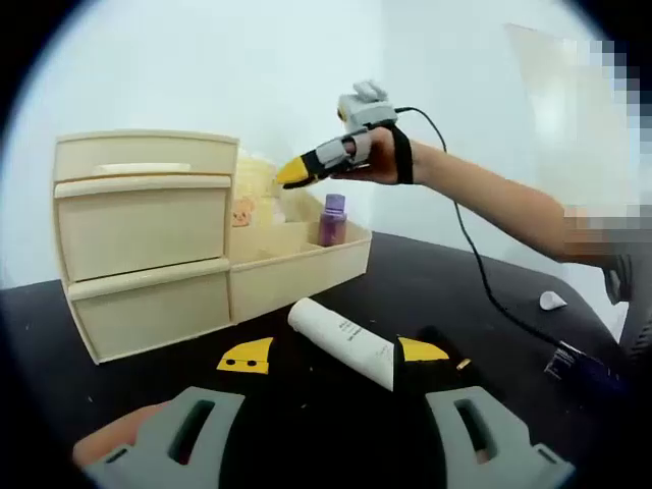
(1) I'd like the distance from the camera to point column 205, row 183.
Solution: 11.8 centimeters.
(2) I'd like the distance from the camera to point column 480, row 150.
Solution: 46.7 centimeters.
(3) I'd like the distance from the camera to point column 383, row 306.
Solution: 22.3 centimeters.
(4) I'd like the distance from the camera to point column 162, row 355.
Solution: 10.3 centimeters.
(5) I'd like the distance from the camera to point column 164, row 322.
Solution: 11.1 centimeters.
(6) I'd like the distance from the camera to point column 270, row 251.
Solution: 25.1 centimeters.
